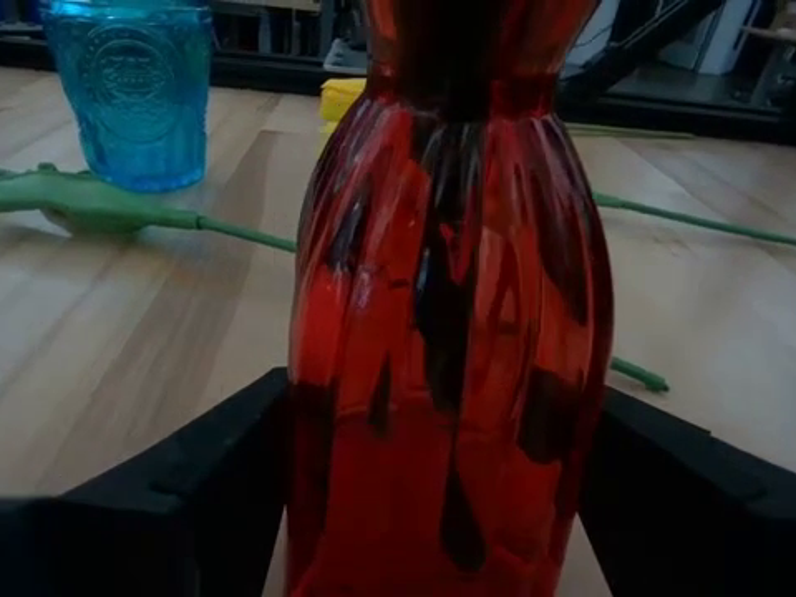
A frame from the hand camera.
### Please estimate the fingertips' distance from the red vase at pixel column 450, row 282. [centimetres]
about 5.0 cm

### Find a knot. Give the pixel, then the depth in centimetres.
This image doesn't seem to have a knot in it.

